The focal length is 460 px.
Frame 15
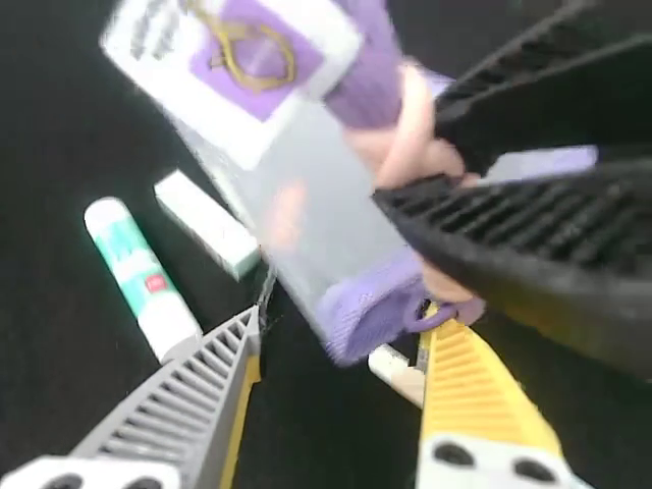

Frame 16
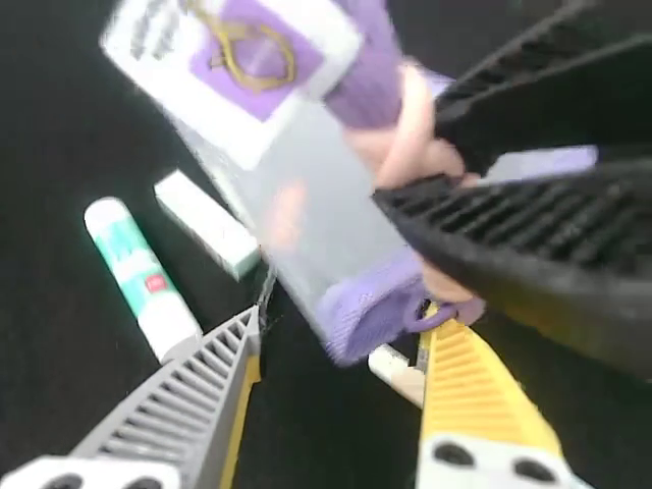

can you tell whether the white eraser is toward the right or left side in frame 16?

left

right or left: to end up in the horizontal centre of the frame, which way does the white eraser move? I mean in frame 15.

right

